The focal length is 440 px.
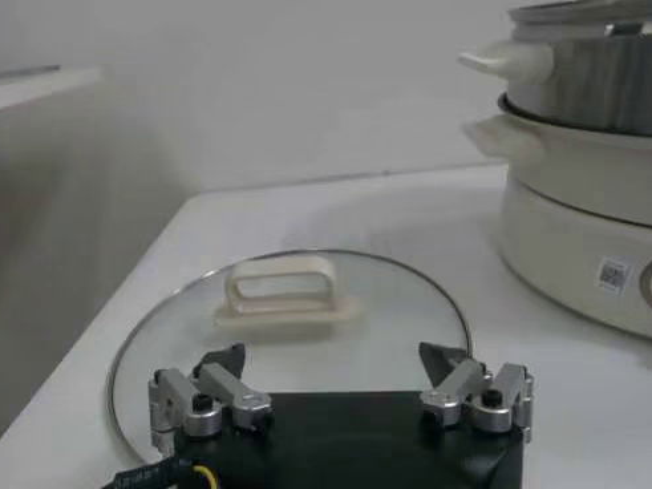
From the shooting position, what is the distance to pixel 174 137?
2.206ft

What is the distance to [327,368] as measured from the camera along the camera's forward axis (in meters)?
0.33

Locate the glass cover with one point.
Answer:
(282,311)

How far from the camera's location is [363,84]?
0.64m

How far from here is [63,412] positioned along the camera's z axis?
0.31 m

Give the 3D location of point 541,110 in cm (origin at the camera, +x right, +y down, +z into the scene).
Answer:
(15.5, -9.6, 31.8)

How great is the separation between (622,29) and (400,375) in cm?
25.0

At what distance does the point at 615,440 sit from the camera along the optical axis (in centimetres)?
25.3

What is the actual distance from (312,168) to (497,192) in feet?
0.91

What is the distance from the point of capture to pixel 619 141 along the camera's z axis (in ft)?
0.87

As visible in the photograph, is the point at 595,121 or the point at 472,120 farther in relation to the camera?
the point at 472,120

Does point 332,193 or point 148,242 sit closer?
point 332,193

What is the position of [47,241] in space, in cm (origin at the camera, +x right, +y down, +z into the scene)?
(-49.8, -0.6, 75.6)

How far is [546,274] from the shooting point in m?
0.35

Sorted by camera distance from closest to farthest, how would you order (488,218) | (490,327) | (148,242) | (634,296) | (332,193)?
1. (634,296)
2. (490,327)
3. (488,218)
4. (332,193)
5. (148,242)

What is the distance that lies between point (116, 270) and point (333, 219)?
1.500 feet

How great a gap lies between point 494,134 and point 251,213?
355mm

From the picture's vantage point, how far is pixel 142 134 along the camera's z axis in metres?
0.67
